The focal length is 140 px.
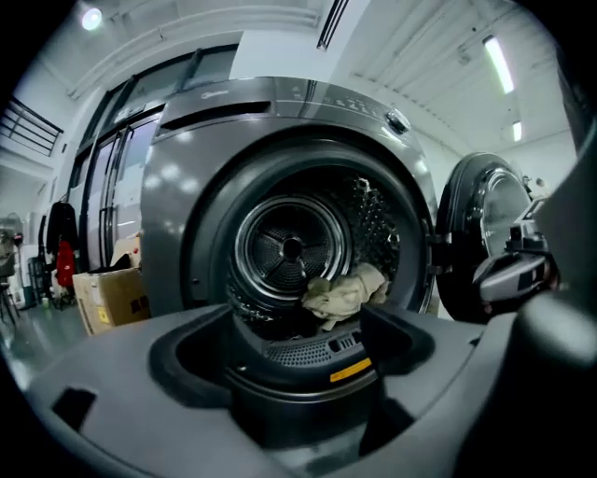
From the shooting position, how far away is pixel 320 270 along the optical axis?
685mm

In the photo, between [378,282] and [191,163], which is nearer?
[191,163]

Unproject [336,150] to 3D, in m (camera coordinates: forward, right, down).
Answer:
(0.200, 0.058, -0.139)

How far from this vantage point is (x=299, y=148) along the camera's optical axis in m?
0.18

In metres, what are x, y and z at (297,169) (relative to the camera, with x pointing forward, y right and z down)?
(0.186, -0.004, -0.096)

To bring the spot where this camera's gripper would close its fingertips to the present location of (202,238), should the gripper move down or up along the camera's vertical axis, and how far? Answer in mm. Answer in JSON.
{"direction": "up", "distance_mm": 53}

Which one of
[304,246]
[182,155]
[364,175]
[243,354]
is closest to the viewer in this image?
[182,155]

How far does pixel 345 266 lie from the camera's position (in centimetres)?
67.0

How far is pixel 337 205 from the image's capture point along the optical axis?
0.67 meters

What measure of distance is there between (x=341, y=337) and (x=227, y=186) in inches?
12.64

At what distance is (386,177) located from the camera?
222mm

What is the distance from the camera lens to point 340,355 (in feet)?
0.69

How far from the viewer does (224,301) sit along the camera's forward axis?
161 mm

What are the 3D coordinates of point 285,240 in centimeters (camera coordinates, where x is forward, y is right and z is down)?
(63.9, -6.4, 1.1)

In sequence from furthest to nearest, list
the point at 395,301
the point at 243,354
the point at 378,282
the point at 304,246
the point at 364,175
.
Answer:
the point at 304,246 → the point at 378,282 → the point at 395,301 → the point at 364,175 → the point at 243,354

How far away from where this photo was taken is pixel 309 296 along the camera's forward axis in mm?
520

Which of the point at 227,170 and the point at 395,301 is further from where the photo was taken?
the point at 395,301

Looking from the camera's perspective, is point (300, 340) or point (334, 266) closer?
point (300, 340)

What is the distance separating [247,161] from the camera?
0.16m

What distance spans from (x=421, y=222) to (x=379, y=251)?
278 mm

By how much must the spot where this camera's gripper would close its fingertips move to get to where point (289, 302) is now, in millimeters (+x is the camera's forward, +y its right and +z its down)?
(491, -54, 235)

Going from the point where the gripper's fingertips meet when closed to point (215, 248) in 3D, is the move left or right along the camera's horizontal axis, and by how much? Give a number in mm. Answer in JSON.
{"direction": "left", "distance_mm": 112}

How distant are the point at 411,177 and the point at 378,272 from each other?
0.32 metres

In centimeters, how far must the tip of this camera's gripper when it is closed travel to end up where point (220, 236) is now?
12.9

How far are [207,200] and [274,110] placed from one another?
158mm

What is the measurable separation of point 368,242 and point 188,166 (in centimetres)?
61.2

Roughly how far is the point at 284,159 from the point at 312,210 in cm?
49.2
